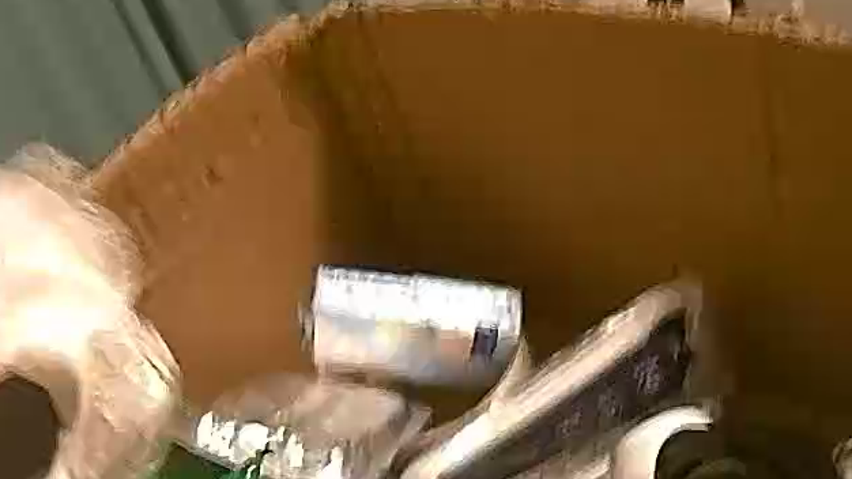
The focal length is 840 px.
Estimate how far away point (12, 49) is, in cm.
155.5
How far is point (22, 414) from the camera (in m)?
0.131
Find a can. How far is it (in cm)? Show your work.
Position in the image: (418, 323)
Edges: (306, 319), (520, 339)
Span in pixels = sqrt((520 - 306)^2 + (339 - 319)^2) = 215 px
True span ≈ 7.7 cm
Depth = focal length * true span / span in pixels = 840 * 7.7 / 215 = 30.1 cm
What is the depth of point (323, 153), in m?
0.324
